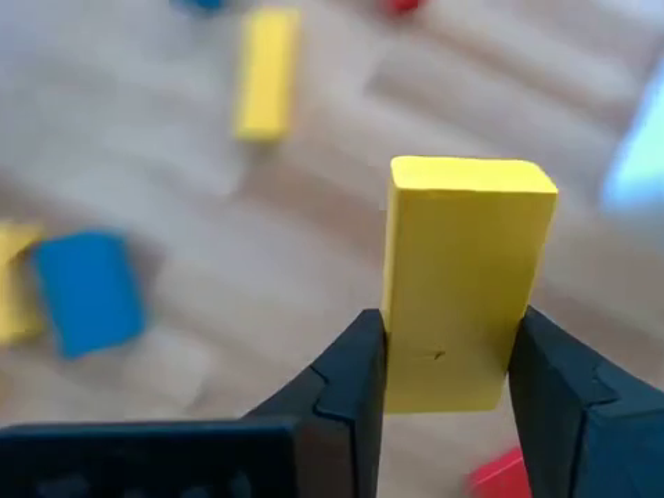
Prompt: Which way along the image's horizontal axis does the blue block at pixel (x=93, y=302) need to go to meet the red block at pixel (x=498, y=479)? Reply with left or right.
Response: right

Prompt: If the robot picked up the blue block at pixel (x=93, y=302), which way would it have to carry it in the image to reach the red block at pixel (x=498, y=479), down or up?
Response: down

